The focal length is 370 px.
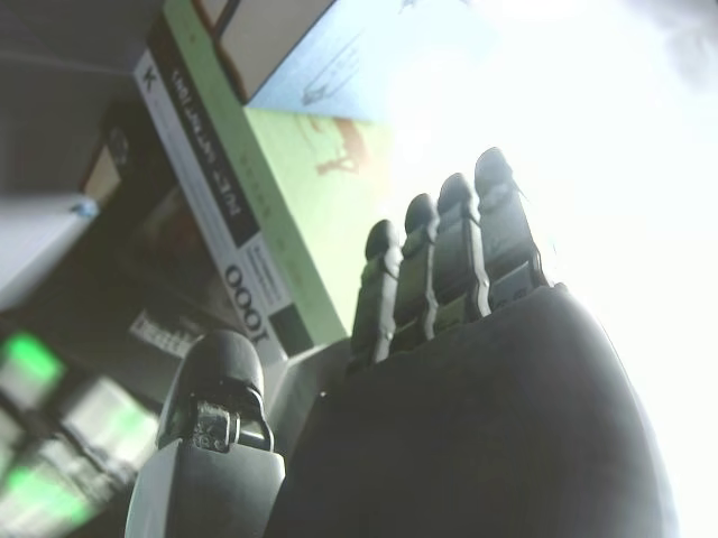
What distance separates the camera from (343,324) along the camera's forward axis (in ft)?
0.542
